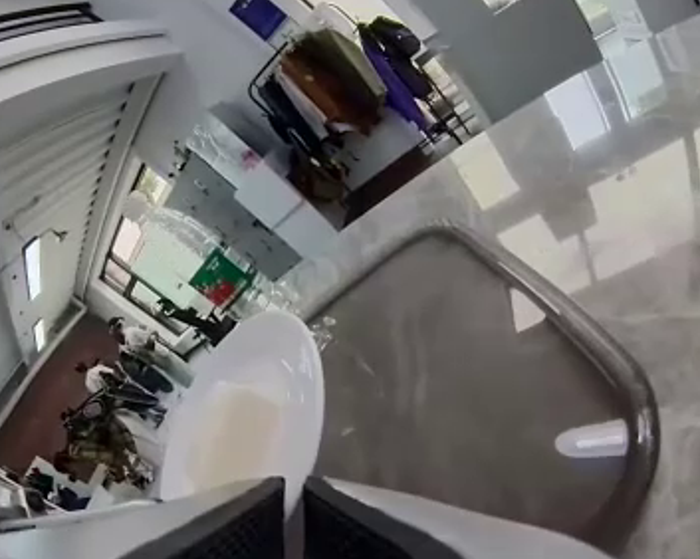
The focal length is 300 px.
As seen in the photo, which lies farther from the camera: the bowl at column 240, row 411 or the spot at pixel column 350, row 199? The spot at pixel column 350, row 199.
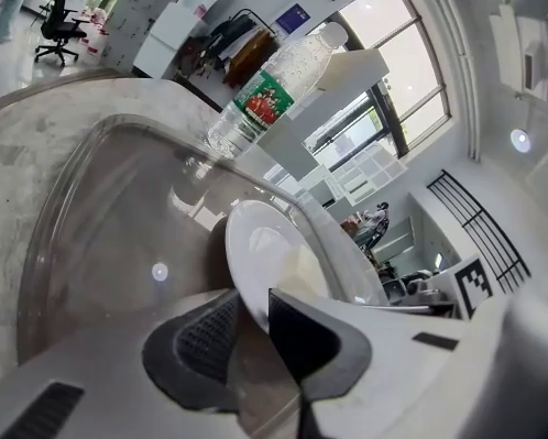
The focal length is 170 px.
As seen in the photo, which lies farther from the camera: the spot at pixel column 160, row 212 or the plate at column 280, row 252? The plate at column 280, row 252.
